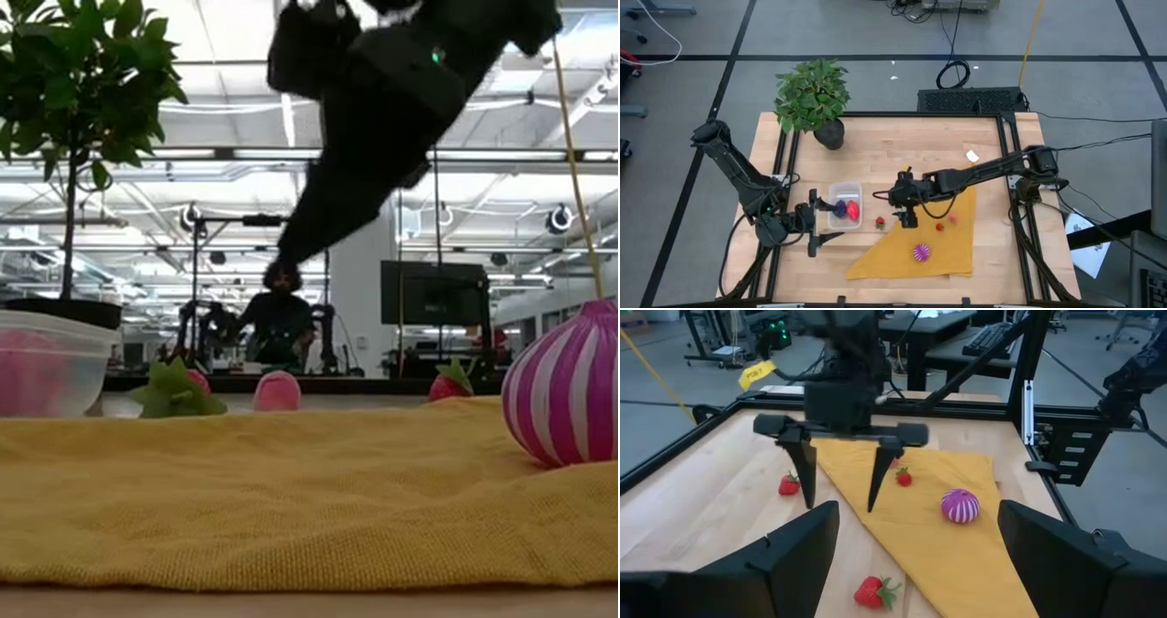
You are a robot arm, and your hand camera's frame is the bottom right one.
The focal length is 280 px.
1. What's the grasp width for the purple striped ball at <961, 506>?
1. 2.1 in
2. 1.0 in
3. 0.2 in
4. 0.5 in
1
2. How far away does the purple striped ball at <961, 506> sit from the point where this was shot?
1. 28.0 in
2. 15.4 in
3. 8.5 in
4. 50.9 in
2
